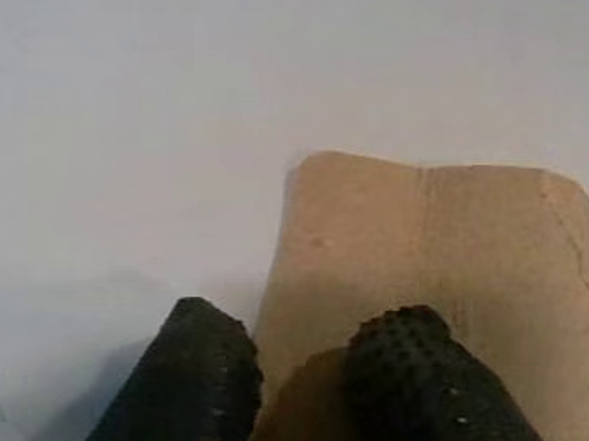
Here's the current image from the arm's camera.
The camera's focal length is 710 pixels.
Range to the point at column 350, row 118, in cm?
14.8 centimeters
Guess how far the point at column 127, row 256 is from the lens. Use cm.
12.3 centimeters
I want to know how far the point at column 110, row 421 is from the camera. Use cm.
6.9 centimeters
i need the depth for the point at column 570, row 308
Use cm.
11.5 centimeters
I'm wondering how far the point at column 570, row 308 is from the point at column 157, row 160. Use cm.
7.9 centimeters
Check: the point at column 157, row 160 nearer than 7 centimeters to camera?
No
